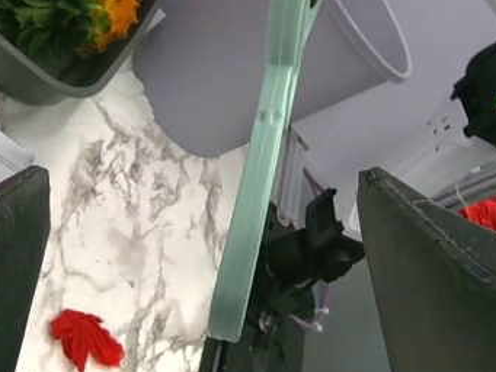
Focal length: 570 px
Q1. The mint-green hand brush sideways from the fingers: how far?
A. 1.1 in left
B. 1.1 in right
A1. B. 1.1 in right

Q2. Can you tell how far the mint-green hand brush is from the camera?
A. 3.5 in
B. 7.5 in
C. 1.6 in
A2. B. 7.5 in

